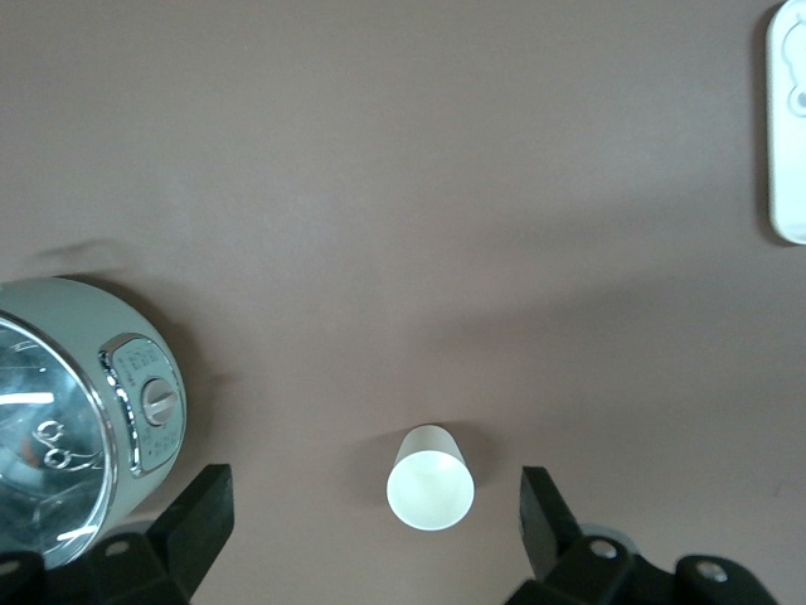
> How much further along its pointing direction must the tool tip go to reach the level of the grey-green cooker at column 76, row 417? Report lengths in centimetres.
25.7 cm.
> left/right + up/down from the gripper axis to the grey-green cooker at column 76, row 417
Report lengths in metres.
Left by 0.282 m and down by 0.057 m.
